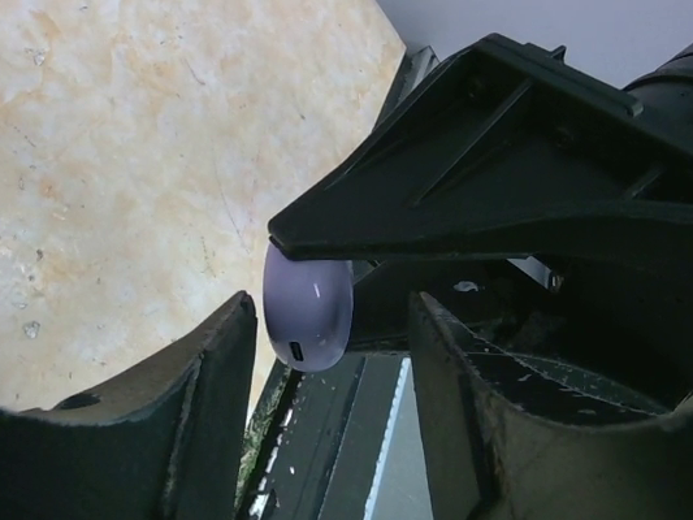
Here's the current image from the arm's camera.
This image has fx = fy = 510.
> Need depth of pixel column 373, row 141 from the camera.
a. 14.2 cm
b. 68.4 cm
c. 6.5 cm
d. 31.2 cm
a.
> Please report the distance between the lens and pixel column 666, row 51.
a. 64.7 cm
b. 112.0 cm
c. 21.5 cm
d. 37.3 cm
a.
> Tell me the distance between pixel column 373, row 141 and pixel column 104, row 258.
a. 24.2 cm
b. 15.3 cm
a.
> depth of pixel column 295, row 150
a. 92.1 cm
b. 13.3 cm
c. 25.3 cm
d. 48.3 cm
d.
> So how far is pixel column 295, row 150 from pixel column 518, row 27?
a. 66.5 cm
b. 25.7 cm
c. 41.3 cm
d. 106.9 cm
c.
> Is it pixel column 291, row 495 or pixel column 518, row 27 that's farther from the camera?
a. pixel column 518, row 27
b. pixel column 291, row 495
a.
